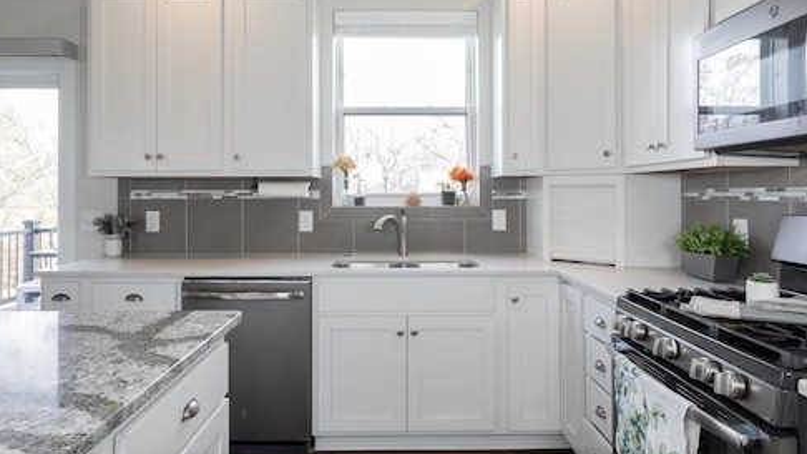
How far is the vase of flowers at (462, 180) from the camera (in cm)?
299.2
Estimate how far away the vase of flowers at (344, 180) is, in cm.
301.4
